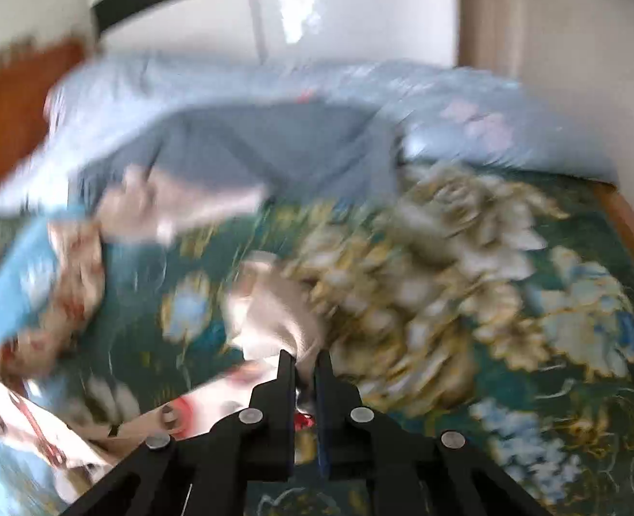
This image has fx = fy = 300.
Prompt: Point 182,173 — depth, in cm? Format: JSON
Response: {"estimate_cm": 46}

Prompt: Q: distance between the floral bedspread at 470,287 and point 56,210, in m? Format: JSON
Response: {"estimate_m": 0.87}

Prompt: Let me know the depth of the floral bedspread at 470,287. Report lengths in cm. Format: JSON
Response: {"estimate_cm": 28}

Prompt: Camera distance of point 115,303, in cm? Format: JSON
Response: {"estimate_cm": 30}

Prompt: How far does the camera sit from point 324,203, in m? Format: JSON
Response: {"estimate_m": 0.40}

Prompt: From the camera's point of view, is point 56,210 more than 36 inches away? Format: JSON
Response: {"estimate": false}

